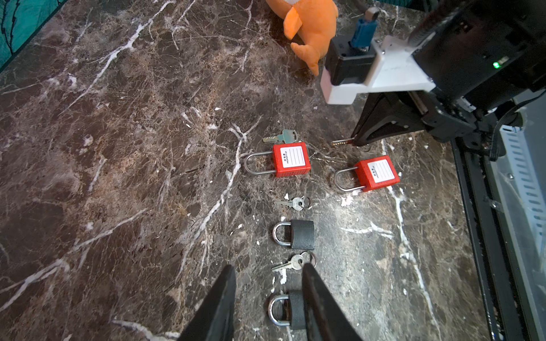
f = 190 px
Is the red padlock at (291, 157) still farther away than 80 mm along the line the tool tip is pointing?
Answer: Yes
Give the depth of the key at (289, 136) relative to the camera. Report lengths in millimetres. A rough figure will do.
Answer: The picture puts the key at (289, 136) at a depth of 287 mm.
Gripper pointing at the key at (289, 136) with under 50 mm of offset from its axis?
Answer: Yes
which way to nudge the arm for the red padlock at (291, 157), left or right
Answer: To line up with the red padlock at (291, 157), the gripper must shift right.
